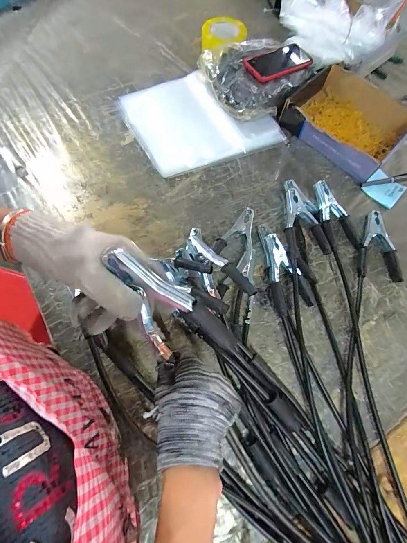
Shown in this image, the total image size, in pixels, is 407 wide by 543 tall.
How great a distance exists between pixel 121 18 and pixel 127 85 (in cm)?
24.7

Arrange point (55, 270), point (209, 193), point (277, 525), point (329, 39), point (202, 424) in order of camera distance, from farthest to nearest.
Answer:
point (329, 39) > point (209, 193) > point (277, 525) > point (202, 424) > point (55, 270)

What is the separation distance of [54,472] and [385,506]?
49.6cm

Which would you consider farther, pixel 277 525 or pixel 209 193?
pixel 209 193

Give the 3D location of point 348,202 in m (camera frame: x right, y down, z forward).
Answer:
(0.314, -0.151, 0.579)

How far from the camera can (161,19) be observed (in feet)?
2.288

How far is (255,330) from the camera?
1.643 feet

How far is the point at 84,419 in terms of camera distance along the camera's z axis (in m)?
0.264

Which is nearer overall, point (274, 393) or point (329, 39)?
point (274, 393)

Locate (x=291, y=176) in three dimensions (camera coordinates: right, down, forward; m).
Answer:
(0.193, -0.212, 0.583)

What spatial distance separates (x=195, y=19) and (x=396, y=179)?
0.698m

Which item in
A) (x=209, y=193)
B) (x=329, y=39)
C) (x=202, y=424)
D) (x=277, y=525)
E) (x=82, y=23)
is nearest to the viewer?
(x=202, y=424)

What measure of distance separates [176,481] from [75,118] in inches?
28.02

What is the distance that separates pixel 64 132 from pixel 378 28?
823mm

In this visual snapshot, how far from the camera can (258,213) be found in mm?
566

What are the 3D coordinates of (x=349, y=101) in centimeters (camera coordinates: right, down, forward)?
(35.8, -41.7, 63.1)

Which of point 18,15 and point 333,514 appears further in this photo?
point 18,15

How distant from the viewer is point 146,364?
1.569 feet

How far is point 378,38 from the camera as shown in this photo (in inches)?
25.42

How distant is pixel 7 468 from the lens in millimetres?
171

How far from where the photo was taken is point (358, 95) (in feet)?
2.031

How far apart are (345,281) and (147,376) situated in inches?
15.76

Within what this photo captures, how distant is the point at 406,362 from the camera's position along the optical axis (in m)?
0.495
